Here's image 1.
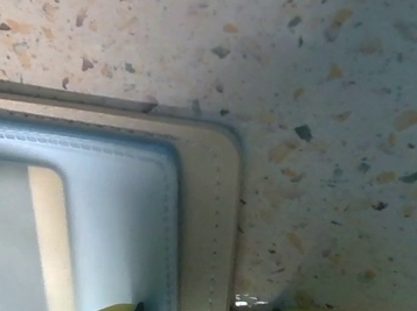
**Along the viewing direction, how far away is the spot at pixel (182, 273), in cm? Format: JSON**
{"result_cm": 8.9}

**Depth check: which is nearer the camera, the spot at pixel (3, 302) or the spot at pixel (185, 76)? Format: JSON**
{"result": "spot at pixel (185, 76)"}

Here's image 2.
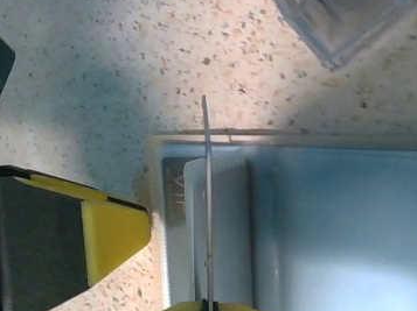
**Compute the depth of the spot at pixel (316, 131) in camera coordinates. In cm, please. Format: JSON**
{"result_cm": 16.9}

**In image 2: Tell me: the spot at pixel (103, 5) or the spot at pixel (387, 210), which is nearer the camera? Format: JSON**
{"result": "spot at pixel (387, 210)"}

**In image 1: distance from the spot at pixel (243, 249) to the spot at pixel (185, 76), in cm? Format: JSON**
{"result_cm": 3.4}

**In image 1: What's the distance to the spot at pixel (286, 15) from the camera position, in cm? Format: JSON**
{"result_cm": 6.5}

